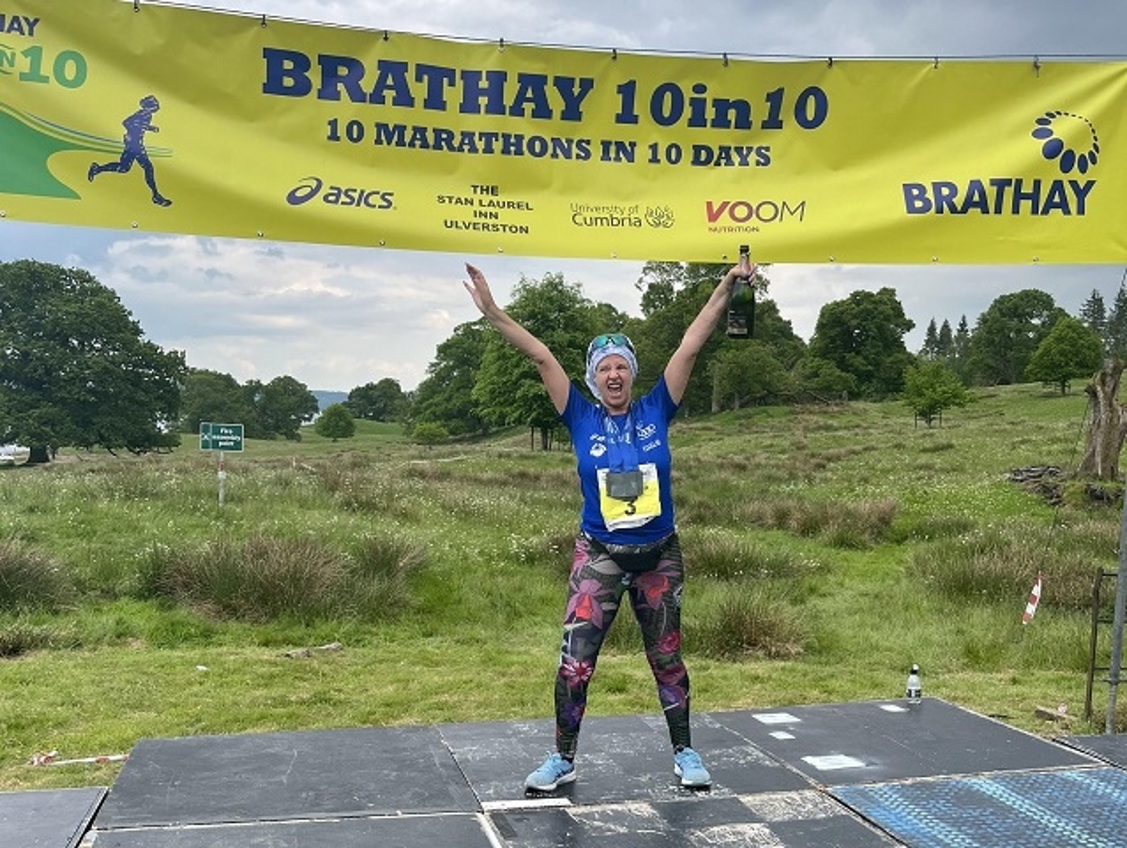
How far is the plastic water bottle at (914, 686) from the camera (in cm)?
584.4
